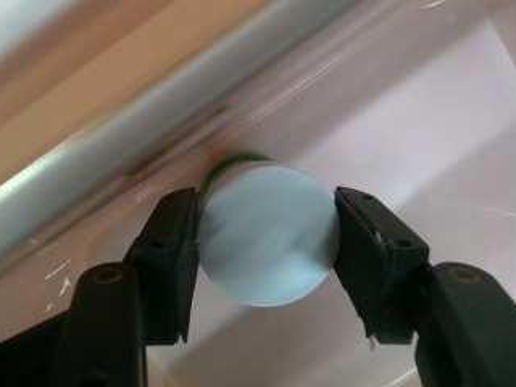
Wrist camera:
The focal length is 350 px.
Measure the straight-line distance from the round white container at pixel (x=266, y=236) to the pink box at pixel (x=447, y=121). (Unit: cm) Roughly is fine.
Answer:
around 11 centimeters
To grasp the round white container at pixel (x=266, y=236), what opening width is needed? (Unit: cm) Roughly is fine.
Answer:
around 4 centimeters
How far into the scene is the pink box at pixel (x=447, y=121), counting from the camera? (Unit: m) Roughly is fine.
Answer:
around 0.15 meters
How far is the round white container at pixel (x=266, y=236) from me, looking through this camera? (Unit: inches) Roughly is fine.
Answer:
around 4 inches
